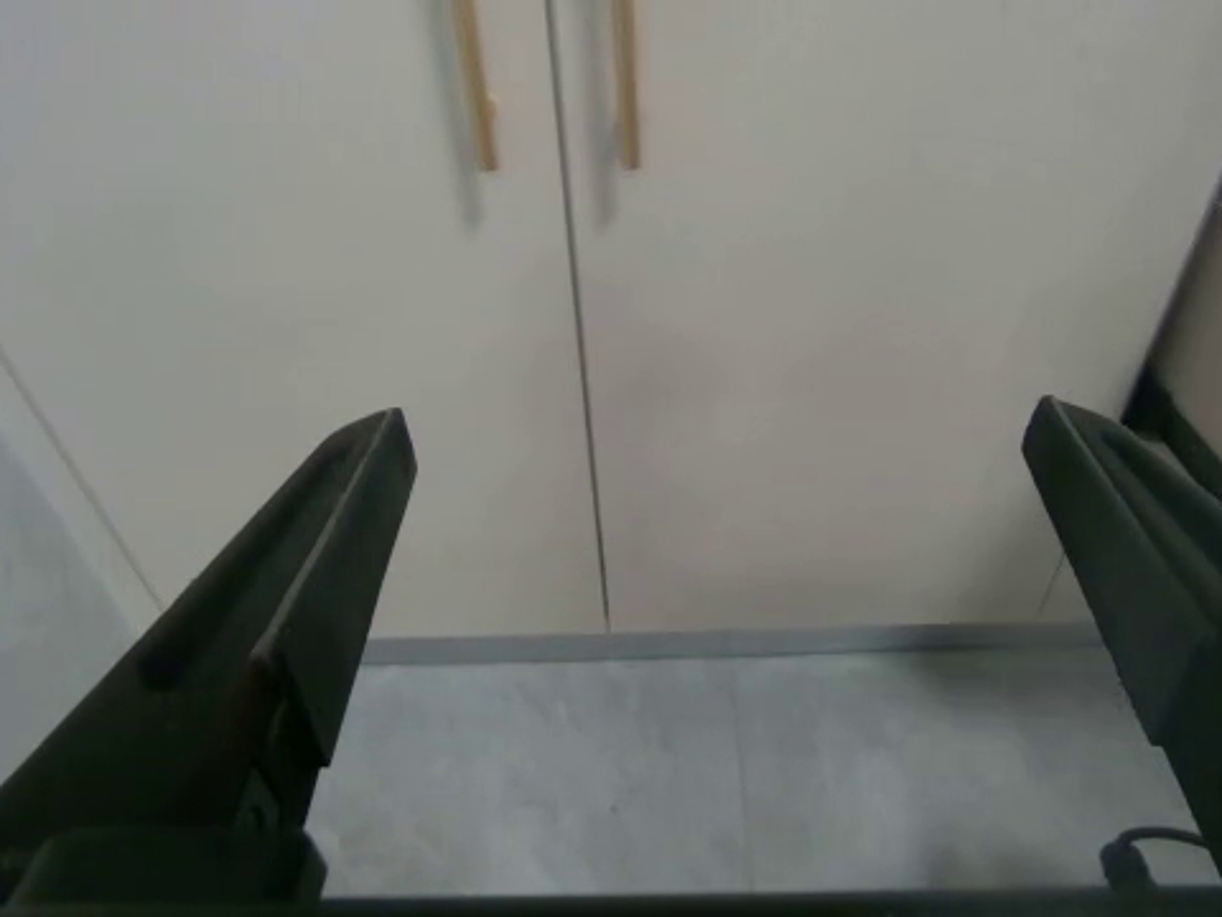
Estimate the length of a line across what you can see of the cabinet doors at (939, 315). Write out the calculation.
Physical size ≈ 39.0 cm
Opposite edges: (584, 315), (1159, 315)
Size in pixels = 1159 - 584 = 575 px
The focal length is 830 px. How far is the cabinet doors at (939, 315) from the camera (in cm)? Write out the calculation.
Distance from the camera = focal length × physical size / size in pixels = 830 × 39.0 / 575 = 56.3 cm
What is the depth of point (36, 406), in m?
0.582
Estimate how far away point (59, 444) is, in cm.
60.6
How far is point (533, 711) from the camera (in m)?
0.833
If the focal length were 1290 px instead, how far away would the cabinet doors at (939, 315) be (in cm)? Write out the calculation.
Distance from the camera = focal length × physical size / size in pixels = 1290 × 39.0 / 575 = 87.5 cm
